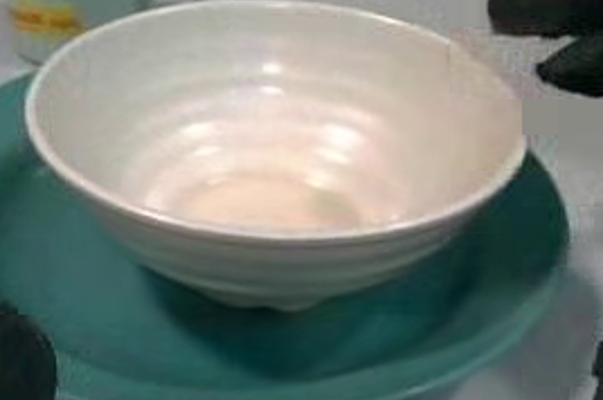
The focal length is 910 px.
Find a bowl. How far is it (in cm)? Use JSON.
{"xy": [282, 153], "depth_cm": 33.3}
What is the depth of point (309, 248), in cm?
24.6
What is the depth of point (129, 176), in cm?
31.5
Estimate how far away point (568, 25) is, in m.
0.273
